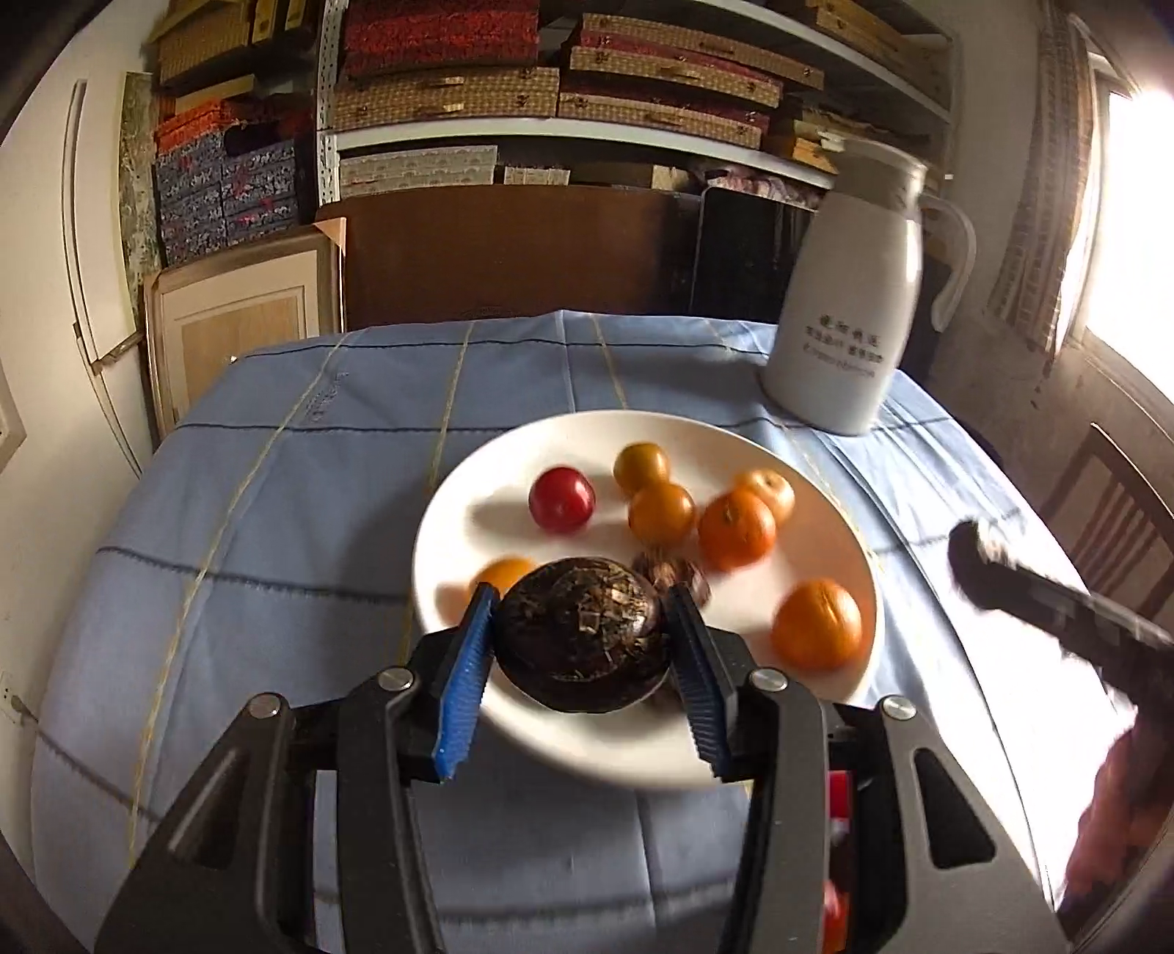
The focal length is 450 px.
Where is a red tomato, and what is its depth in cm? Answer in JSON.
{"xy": [560, 494], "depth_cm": 24.6}
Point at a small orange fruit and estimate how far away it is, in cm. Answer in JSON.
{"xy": [817, 634], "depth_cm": 18.0}
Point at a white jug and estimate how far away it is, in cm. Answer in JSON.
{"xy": [845, 323], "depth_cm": 34.3}
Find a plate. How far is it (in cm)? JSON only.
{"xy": [475, 521], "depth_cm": 25.2}
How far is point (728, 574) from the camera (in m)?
0.253
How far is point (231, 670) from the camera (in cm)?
17.4
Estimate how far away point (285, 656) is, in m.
0.190
